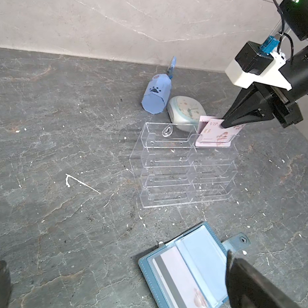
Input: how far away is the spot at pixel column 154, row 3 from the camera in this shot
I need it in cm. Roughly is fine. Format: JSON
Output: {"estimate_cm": 61}
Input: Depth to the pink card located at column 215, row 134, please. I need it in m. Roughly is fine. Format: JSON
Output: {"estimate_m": 0.45}
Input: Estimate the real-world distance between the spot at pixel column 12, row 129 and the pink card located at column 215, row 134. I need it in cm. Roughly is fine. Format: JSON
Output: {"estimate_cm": 39}
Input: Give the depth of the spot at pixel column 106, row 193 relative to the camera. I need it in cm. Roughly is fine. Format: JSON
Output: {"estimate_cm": 38}
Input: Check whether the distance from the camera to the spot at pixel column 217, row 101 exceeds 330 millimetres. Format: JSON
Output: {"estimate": true}
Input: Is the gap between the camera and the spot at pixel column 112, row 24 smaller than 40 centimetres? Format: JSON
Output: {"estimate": false}
